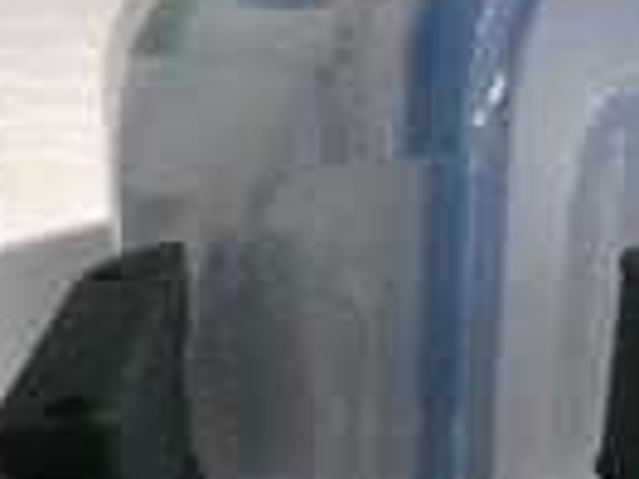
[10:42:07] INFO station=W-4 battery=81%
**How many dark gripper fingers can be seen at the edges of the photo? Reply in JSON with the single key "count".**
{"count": 2}

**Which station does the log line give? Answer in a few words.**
Station W-4

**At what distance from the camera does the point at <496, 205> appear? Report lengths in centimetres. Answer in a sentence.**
It's 9.5 centimetres away.

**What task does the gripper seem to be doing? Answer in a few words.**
Grasping a plastic container

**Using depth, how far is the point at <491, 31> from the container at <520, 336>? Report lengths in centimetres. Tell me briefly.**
3.0 centimetres

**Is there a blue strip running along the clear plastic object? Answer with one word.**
Yes

